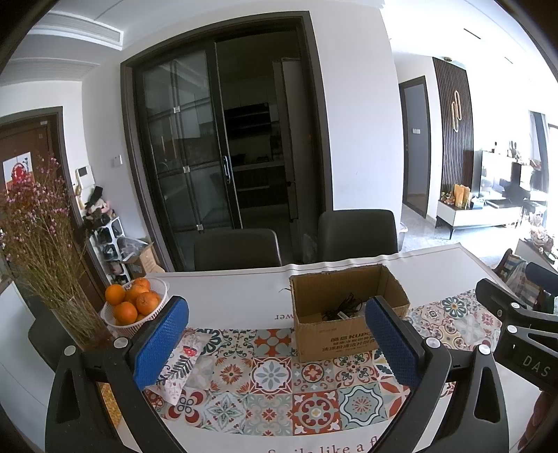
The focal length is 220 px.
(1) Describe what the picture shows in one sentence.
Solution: Black and blue gripper fingers reach over a white table holding an open box, a bowl of orange fruit and a colourful patterned runner, with dark chairs and a tall glass-paned door behind.
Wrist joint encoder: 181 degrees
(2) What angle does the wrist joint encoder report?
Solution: 181 degrees
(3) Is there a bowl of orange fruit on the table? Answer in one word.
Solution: Yes
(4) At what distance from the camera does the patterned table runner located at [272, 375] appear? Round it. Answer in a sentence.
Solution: The depth is 41 cm.
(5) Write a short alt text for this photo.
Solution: A gripper's view of a dining table with a cardboard box, a bowl of fruit and a tiled-pattern runner.
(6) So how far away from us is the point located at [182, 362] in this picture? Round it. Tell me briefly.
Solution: About 40 cm from the camera.
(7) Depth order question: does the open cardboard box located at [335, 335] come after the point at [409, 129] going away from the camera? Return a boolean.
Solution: false
